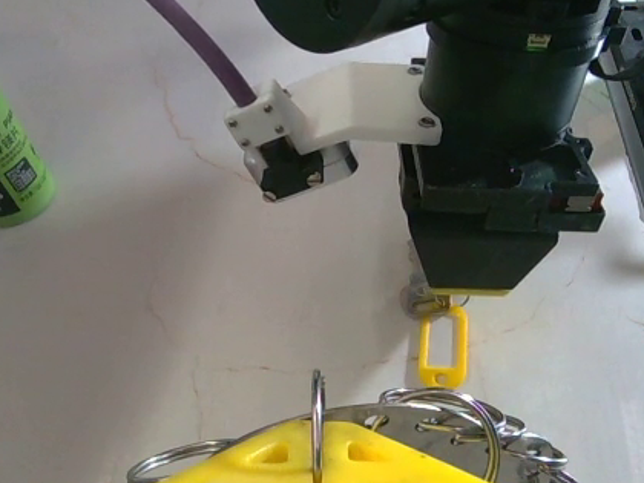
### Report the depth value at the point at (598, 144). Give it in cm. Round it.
37 centimetres

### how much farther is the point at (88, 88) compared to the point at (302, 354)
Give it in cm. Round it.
17 centimetres

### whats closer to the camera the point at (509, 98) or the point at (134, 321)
the point at (509, 98)

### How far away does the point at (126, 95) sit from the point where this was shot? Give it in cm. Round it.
45 centimetres

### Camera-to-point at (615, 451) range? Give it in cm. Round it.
25 centimetres

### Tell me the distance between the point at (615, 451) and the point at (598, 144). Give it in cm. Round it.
19 centimetres

